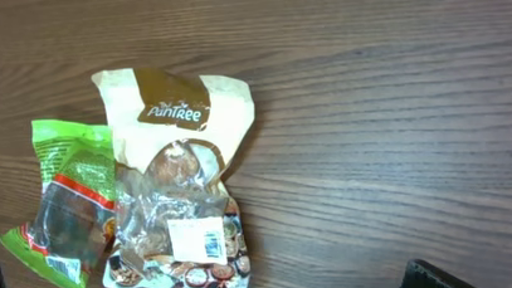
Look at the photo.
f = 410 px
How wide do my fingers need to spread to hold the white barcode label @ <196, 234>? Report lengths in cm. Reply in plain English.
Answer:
The width across the white barcode label @ <196, 234> works out to 5 centimeters.
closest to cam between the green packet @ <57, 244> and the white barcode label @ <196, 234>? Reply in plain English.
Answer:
Of the green packet @ <57, 244> and the white barcode label @ <196, 234>, the lower depth value goes to the white barcode label.
